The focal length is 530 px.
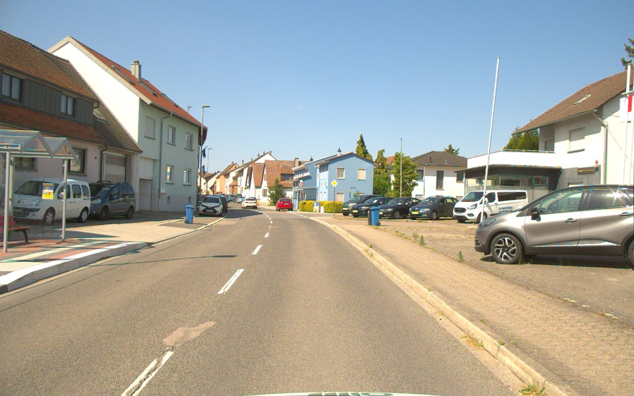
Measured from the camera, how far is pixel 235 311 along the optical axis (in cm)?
716

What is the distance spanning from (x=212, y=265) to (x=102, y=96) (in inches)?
1046

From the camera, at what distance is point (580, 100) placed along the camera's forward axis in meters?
36.4

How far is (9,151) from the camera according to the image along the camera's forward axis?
472 inches

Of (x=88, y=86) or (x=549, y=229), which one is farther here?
(x=88, y=86)

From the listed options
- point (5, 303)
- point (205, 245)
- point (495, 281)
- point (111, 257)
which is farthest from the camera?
point (205, 245)

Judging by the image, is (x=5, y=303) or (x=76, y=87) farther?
(x=76, y=87)

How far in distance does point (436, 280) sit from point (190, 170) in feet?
129

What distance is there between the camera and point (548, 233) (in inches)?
426

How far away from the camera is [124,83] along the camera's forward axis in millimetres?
34597

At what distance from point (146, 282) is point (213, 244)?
25.9 feet

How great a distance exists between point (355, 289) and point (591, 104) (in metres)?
28.4

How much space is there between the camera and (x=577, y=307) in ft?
22.4

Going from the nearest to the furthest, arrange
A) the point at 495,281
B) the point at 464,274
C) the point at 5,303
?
1. the point at 5,303
2. the point at 495,281
3. the point at 464,274

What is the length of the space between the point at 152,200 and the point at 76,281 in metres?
29.7

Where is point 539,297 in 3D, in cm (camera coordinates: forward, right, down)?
(754, 307, 138)

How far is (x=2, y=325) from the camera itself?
6421 mm

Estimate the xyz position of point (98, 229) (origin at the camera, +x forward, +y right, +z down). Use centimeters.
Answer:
(2149, -901, 132)

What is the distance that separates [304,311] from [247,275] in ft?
10.5

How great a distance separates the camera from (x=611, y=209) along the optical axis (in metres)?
10.2

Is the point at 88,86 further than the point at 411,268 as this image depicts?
Yes

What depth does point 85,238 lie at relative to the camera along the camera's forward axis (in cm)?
1728

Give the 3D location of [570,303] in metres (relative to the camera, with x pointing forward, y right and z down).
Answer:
(7.10, 3.30, 1.38)
